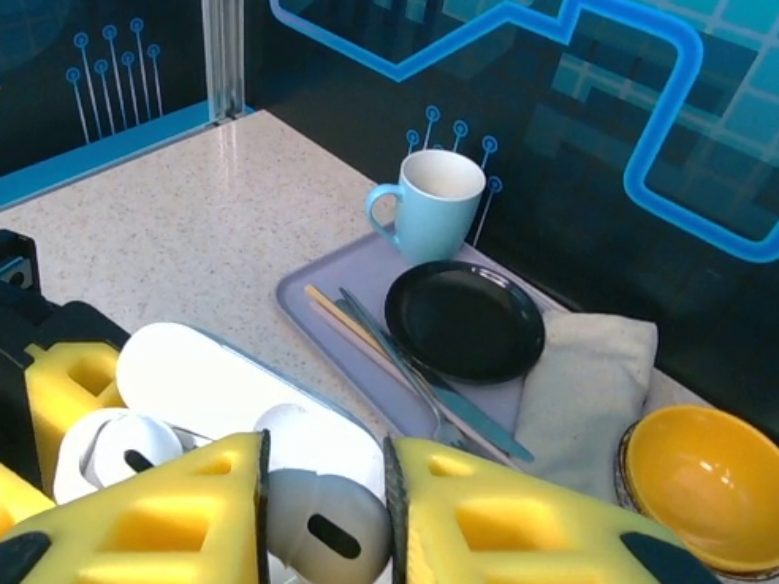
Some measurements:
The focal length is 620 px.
Operator: If you counted objects on each side of the photo's vertical midline, which side's count, left or right, would include the cloth at column 585, row 390?
Robot: right
Operator: Under the rule 'ignore the earbud at column 328, row 524 unless it is the farther of it and the light-blue mug from the lens', is the earbud at column 328, row 524 ignored?
Robot: yes
Operator: Trimming the image upward from its lower edge, which of the light-blue mug or the earbud at column 328, row 524 is the last to be trimmed off?
Robot: the light-blue mug
Operator: If a radar at the camera scanned the scene, which of the earbud at column 328, row 524 or the light-blue mug would give the shorter echo delay?
Robot: the earbud
